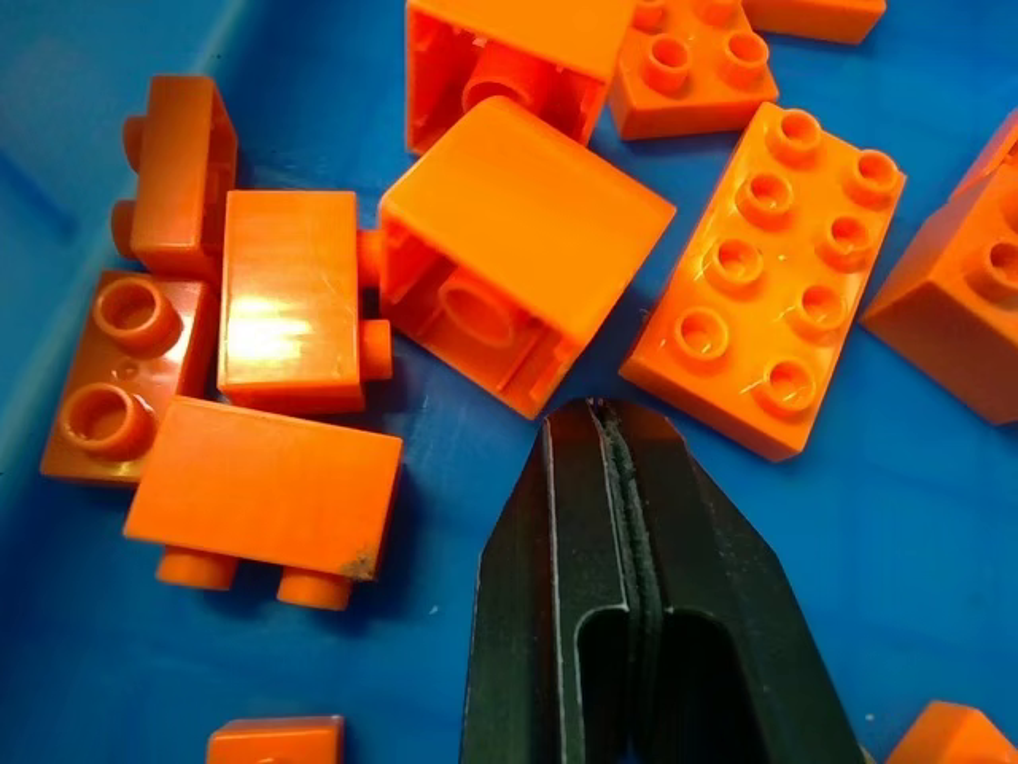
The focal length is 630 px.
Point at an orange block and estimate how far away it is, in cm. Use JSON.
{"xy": [519, 261], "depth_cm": 8.2}
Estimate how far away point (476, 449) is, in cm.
10.1
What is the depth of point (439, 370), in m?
0.104
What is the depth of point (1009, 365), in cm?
10.4
